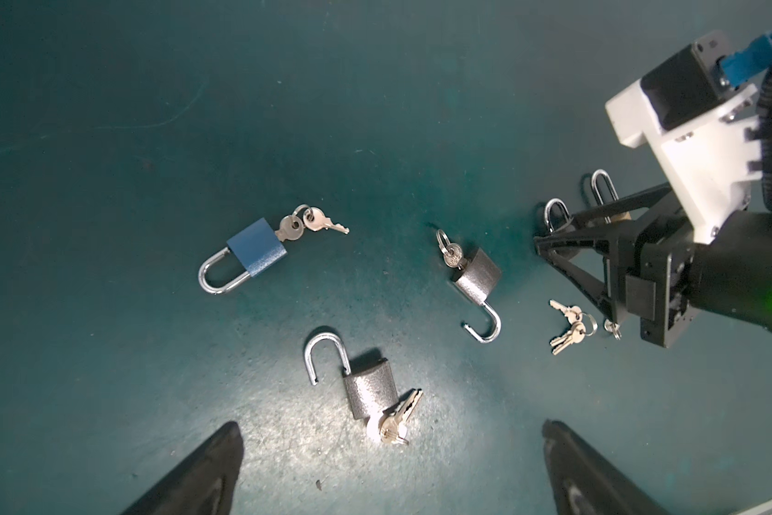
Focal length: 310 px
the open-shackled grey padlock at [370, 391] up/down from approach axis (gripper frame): down by 7.1 cm
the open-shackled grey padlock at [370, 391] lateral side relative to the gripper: left
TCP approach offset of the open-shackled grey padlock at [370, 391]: 8.5 cm
